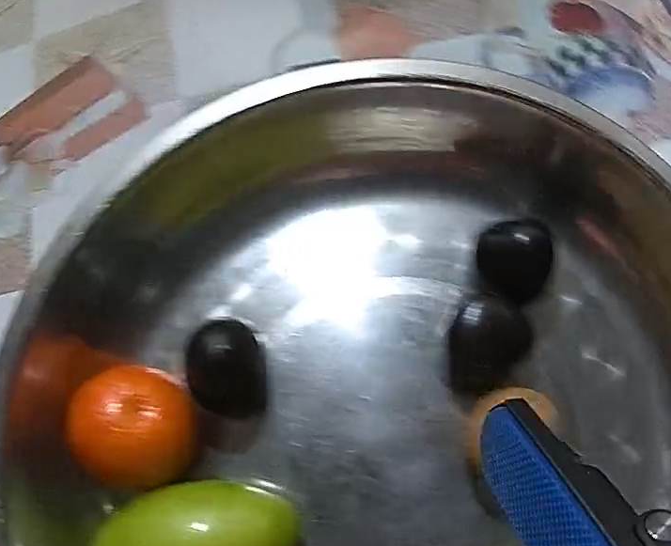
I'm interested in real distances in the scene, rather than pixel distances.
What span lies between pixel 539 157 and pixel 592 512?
123 mm

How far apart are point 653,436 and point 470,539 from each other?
2.65 inches

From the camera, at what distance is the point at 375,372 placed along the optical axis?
0.17 metres

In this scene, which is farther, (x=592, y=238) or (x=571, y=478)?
(x=592, y=238)

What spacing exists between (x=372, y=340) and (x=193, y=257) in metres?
0.06

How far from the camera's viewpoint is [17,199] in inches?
7.76

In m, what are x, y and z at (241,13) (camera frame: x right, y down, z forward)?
(-0.036, -0.106, 0.218)

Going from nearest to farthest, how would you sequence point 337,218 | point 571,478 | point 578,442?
1. point 571,478
2. point 578,442
3. point 337,218

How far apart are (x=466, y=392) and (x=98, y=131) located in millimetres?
163

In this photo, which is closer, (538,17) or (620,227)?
(620,227)

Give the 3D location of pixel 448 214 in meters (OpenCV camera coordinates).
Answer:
(0.038, -0.019, 0.188)

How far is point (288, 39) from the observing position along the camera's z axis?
0.21 m

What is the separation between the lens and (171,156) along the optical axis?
16.5cm

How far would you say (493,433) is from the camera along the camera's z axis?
0.373ft

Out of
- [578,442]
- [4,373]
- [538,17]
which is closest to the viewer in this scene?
[4,373]

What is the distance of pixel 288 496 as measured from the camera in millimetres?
163

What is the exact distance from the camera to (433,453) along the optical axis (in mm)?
166

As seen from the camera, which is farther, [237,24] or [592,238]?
[237,24]

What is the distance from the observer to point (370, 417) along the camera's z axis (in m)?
0.17

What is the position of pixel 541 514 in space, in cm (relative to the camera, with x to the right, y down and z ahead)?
(3.7, 4.1, 9.0)

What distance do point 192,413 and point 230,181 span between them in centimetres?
7.3

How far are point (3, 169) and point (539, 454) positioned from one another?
0.701 ft

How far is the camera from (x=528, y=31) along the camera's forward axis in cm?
21.1
